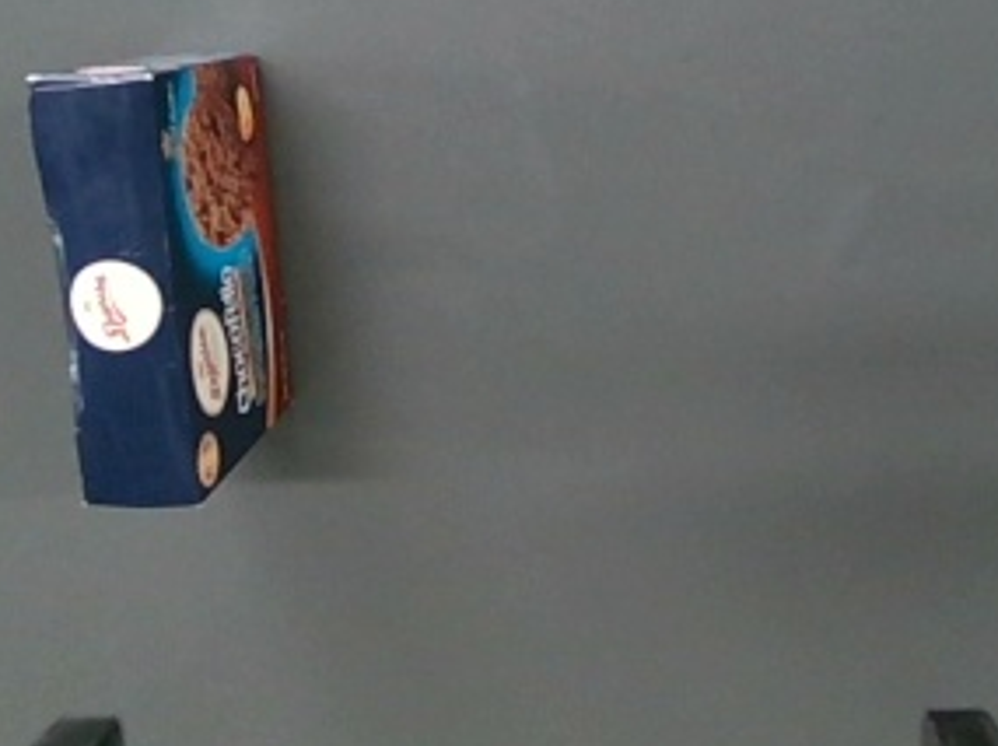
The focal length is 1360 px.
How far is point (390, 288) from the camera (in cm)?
59.1
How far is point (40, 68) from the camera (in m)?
0.574
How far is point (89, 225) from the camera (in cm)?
46.1
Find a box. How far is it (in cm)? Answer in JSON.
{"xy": [148, 152], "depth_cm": 45.8}
